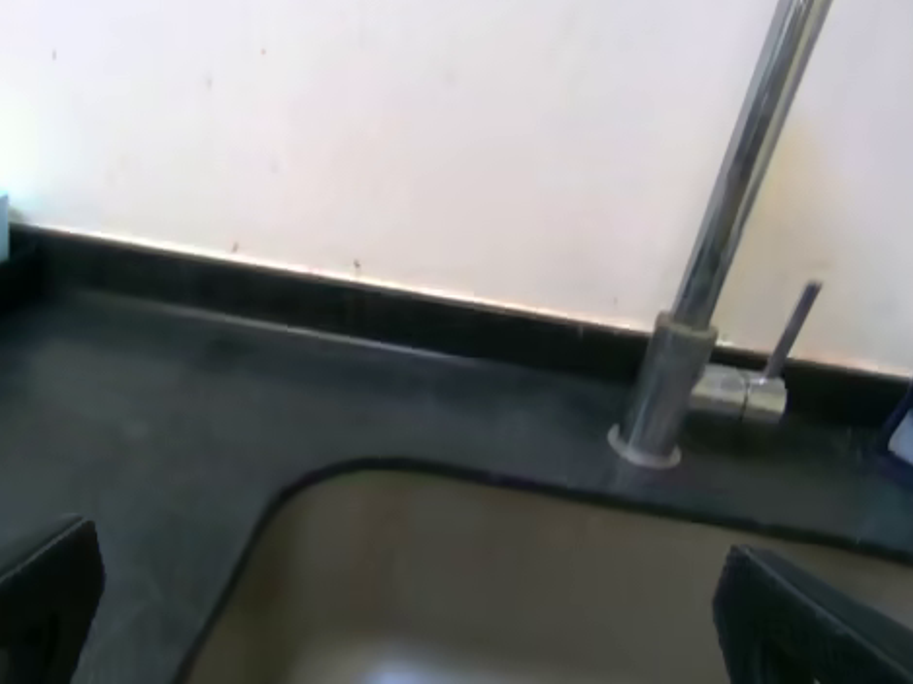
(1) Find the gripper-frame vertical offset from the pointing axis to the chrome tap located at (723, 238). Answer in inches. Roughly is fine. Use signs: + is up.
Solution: -2
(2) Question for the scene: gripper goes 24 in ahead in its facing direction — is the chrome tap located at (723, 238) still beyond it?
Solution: No
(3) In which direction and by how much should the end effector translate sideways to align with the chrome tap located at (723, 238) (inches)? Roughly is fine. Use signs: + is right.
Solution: 7
